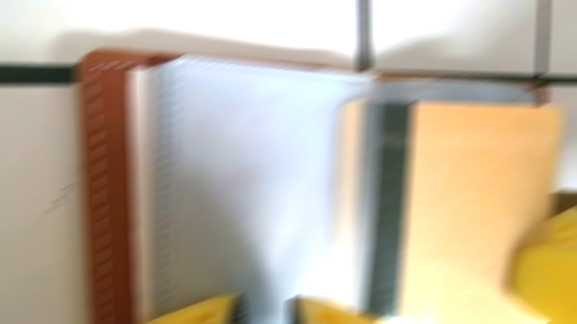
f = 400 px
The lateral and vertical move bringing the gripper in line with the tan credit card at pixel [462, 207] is 5.0 centimetres to the right and 2.0 centimetres up.
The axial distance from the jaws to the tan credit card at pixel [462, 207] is 1.6 centimetres.
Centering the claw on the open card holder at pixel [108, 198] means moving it 3.2 centimetres to the left and 3.1 centimetres up.
